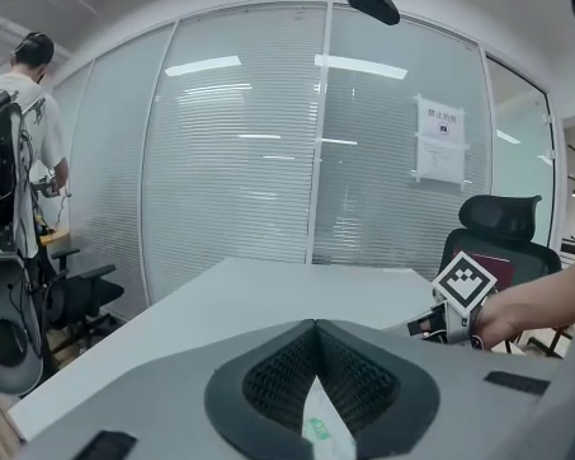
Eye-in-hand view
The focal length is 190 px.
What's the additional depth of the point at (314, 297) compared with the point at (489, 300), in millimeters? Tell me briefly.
In this image, the point at (314, 297) is behind the point at (489, 300) by roughly 488 millimetres.
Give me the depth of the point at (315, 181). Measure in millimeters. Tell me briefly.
The estimated depth of the point at (315, 181) from the camera is 929 millimetres.
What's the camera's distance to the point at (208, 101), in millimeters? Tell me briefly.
From where the picture was taken, the point at (208, 101) is about 966 millimetres away.
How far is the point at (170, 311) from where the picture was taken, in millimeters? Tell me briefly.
Along the camera's viewing axis, the point at (170, 311) is 502 millimetres out.
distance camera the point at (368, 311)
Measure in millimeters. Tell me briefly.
Measured from the camera, the point at (368, 311) is 548 millimetres away.
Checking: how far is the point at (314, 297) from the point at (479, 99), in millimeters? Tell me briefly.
The point at (314, 297) and the point at (479, 99) sit about 1539 millimetres from each other.
